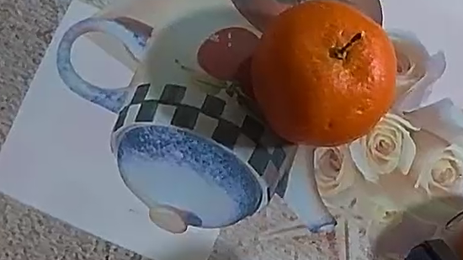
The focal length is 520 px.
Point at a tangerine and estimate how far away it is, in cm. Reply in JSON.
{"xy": [323, 63], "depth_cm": 12.2}
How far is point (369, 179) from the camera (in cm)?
14.9
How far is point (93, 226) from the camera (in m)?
0.139
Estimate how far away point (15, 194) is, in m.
0.138
